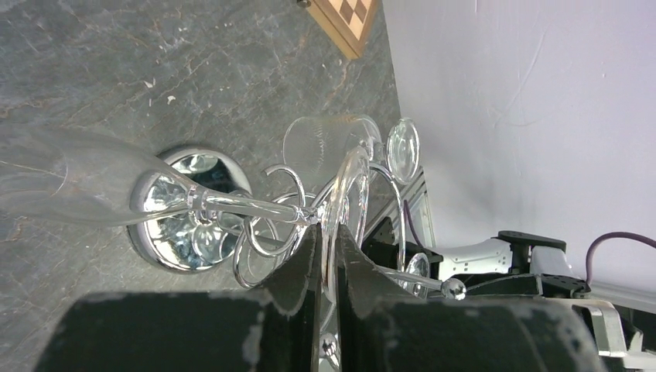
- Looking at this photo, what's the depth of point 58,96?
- 0.283 m
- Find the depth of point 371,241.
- 0.698 m
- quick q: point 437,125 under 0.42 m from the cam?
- no
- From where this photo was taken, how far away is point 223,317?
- 0.032 m
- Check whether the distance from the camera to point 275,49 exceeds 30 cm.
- yes
